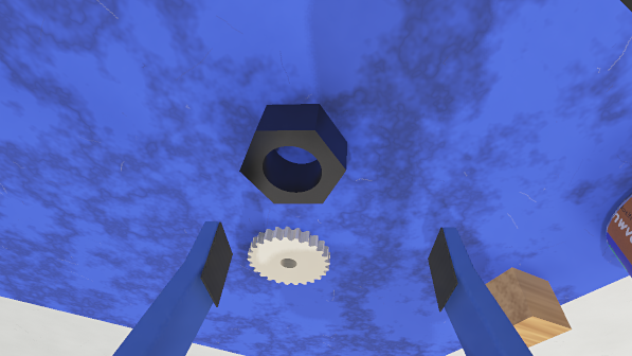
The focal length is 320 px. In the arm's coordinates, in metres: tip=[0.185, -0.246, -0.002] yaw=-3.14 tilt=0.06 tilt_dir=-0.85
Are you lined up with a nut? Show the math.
Nut: pixel (287, 174)
Where the gripper would land: (335, 186)
Error right in the image ~ -0.022 m
Error up in the image ~ 0.015 m
Image right, in the arm's axes = (cos(yaw), sin(yaw)) = (cos(-3.14), sin(-3.14)) = (-1.000, -0.002)
Image up, in the arm's axes = (-sin(yaw), cos(yaw)) = (0.002, -1.000)
Move = error right * image right + error up * image up = -0.022 * (-1.000, -0.002) + 0.015 * (0.002, -1.000) = (0.022, -0.015) m
Target = tip + move = (0.185, -0.246) + (0.022, -0.015) = (0.207, -0.261) m
Distance to move = sqrt(0.022**2 + (-0.015)**2) = 0.027 m
Lined up (within 0.02 m)? 0.027 >= 0.02, so no
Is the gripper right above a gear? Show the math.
Gear: pixel (292, 247)
Where the gripper would land: (335, 186)
Error right in the image ~ -0.023 m
Error up in the image ~ -0.042 m
Image right, in the arm's axes = (cos(yaw), sin(yaw)) = (cos(-3.14), sin(-3.14)) = (-1.000, -0.002)
Image up, in the arm's axes = (-sin(yaw), cos(yaw)) = (0.002, -1.000)
Move = error right * image right + error up * image up = -0.023 * (-1.000, -0.002) + (-0.042) * (0.002, -1.000) = (0.023, 0.042) m
Target = tip + move = (0.185, -0.246) + (0.023, 0.042) = (0.208, -0.204) m
Distance to move = sqrt(0.023**2 + 0.042**2) = 0.048 m
Lined up (within 0.02 m)? 0.048 >= 0.02, so no
